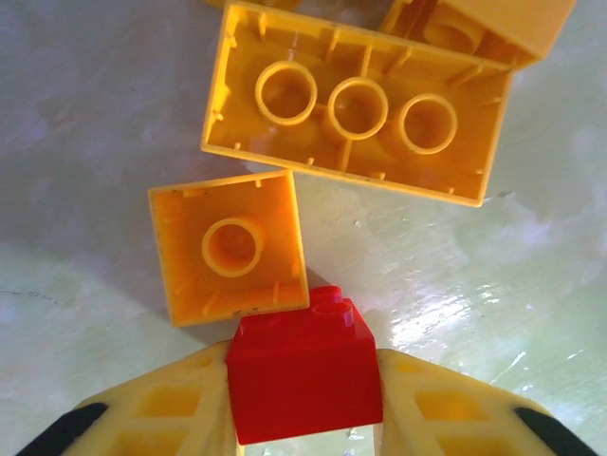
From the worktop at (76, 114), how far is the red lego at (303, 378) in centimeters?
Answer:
9.0
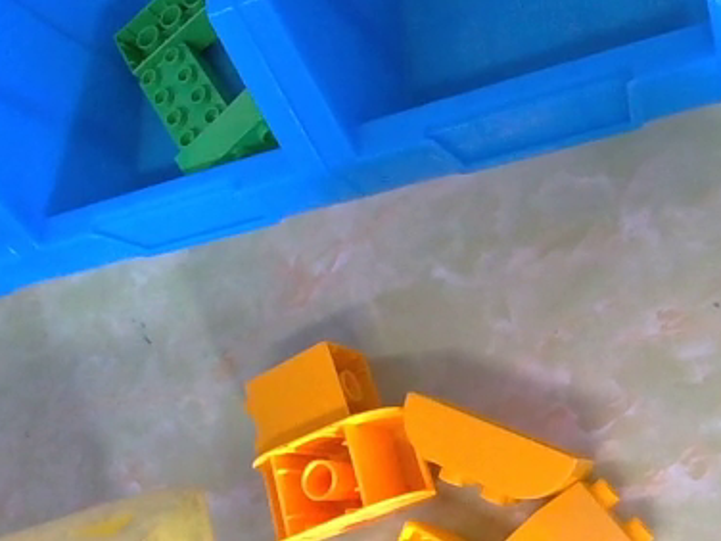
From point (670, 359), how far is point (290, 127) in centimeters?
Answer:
15.9
